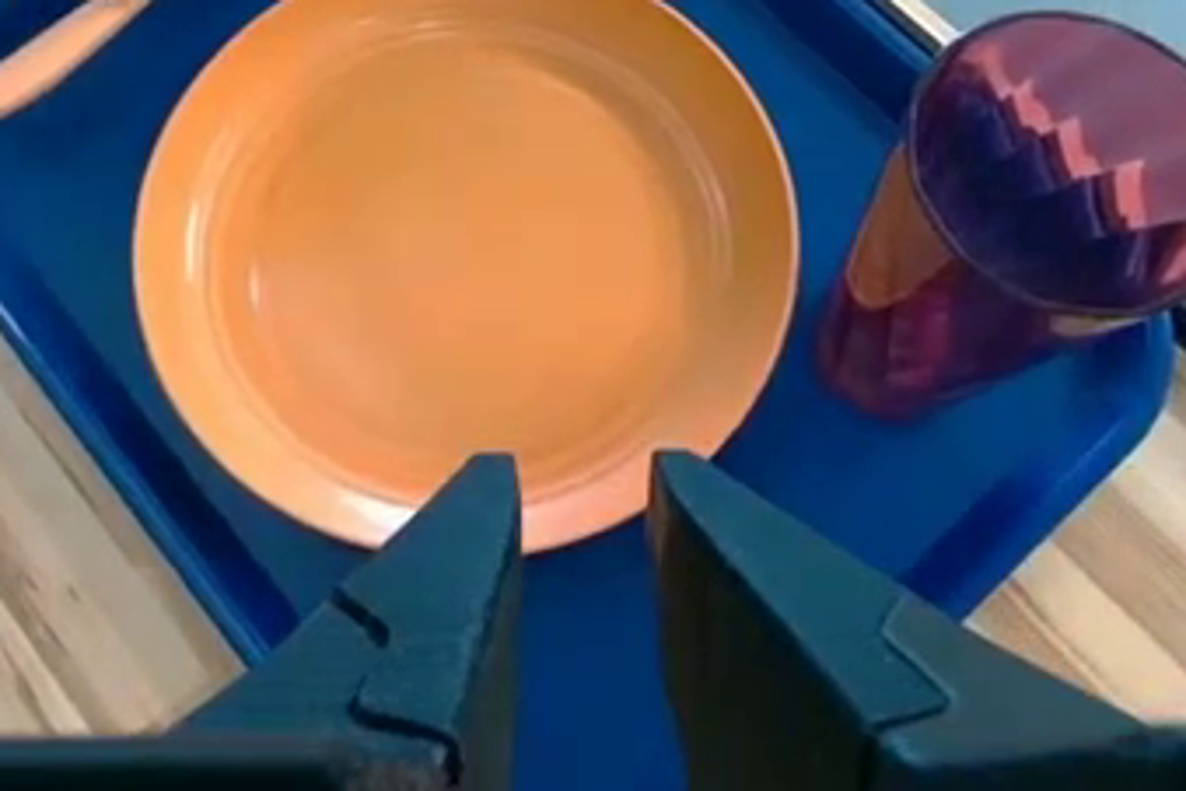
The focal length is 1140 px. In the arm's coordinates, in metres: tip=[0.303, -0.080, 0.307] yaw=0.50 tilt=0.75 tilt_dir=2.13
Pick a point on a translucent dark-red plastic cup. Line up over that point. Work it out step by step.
Translucent dark-red plastic cup: pixel (1061, 208)
Going straight down, the gripper lands at: (567, 698)
Offset right in the picture ≈ 0.130 m
Offset up in the picture ≈ 0.113 m
Picture right, in the arm's axes = (cos(yaw), sin(yaw)) = (cos(0.50), sin(0.50)) = (0.878, 0.479)
Picture up, in the arm's axes = (-sin(yaw), cos(yaw)) = (-0.479, 0.878)
Move = offset right × picture right + offset up × picture up = 0.130 × (0.878, 0.479) + 0.113 × (-0.479, 0.878) = (0.060, 0.161) m
Goal = tip + move = (0.303, -0.080) + (0.060, 0.161) = (0.363, 0.081) m
Distance to move = √(0.060² + 0.161²) = 0.172 m
Already lined up (within 0.02 m)? 0.172 ≥ 0.02, so no
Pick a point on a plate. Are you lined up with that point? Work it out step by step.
Plate: pixel (470, 229)
Going straight down, the gripper lands at: (567, 698)
Offset right in the picture ≈ -0.035 m
Offset up in the picture ≈ 0.178 m
Picture right, in the arm's axes = (cos(yaw), sin(yaw)) = (cos(0.50), sin(0.50)) = (0.878, 0.479)
Picture up, in the arm's axes = (-sin(yaw), cos(yaw)) = (-0.479, 0.878)
Move = offset right × picture right + offset up × picture up = -0.035 × (0.878, 0.479) + 0.178 × (-0.479, 0.878) = (-0.116, 0.140) m
Goal = tip + move = (0.303, -0.080) + (-0.116, 0.140) = (0.187, 0.060) m
Distance to move = √((-0.116)² + 0.140²) = 0.182 m
Lined up (within 0.02 m)? 0.182 ≥ 0.02, so no
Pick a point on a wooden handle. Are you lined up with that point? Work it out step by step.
Wooden handle: pixel (26, 75)
Going straight down, the gripper lands at: (567, 698)
Offset right in the picture ≈ -0.222 m
Offset up in the picture ≈ 0.246 m
Picture right, in the arm's axes = (cos(yaw), sin(yaw)) = (cos(0.50), sin(0.50)) = (0.878, 0.479)
Picture up, in the arm's axes = (-sin(yaw), cos(yaw)) = (-0.479, 0.878)
Move = offset right × picture right + offset up × picture up = -0.222 × (0.878, 0.479) + 0.246 × (-0.479, 0.878) = (-0.313, 0.110) m
Goal = tip + move = (0.303, -0.080) + (-0.313, 0.110) = (-0.010, 0.030) m
Distance to move = √((-0.313)² + 0.110²) = 0.332 m
Lined up (within 0.02 m)? 0.332 ≥ 0.02, so no
